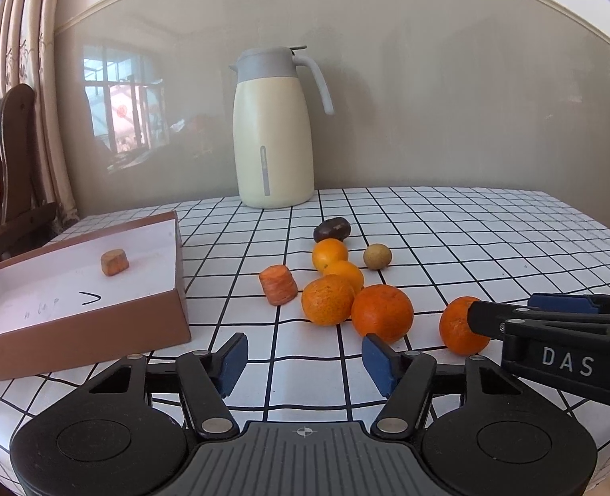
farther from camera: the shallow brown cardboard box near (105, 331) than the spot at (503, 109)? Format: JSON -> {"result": false}
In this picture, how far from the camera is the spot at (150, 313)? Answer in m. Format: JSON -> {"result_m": 0.180}
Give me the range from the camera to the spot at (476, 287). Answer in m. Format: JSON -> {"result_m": 0.241}
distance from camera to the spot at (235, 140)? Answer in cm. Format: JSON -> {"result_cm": 45.1}
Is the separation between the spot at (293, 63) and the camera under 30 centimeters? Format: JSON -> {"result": false}
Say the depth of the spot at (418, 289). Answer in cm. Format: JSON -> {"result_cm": 24.6}
